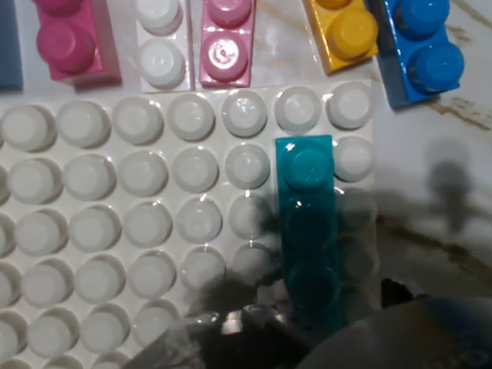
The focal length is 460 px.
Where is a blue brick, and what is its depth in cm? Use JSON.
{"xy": [421, 60], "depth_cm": 25.5}
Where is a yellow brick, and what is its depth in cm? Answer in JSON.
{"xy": [343, 24], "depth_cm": 26.7}
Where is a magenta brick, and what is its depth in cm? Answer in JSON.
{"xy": [77, 50], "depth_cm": 24.8}
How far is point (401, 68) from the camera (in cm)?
27.1
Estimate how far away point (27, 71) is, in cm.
30.1
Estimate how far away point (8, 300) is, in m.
0.28
